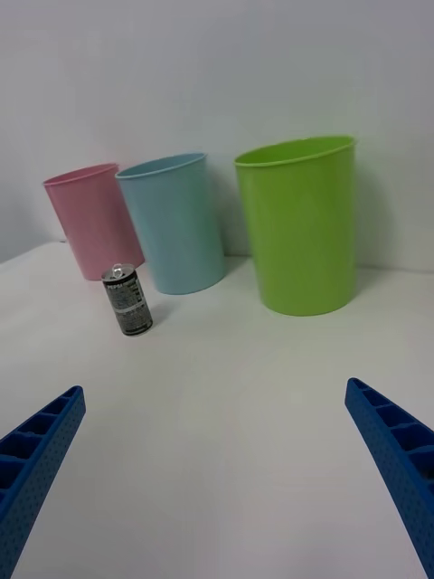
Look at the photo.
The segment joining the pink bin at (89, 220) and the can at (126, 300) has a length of twenty-eight centimetres.
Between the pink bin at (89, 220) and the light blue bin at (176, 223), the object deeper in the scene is the pink bin.
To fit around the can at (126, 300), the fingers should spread five centimetres.
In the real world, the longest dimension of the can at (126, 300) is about eleven centimetres.
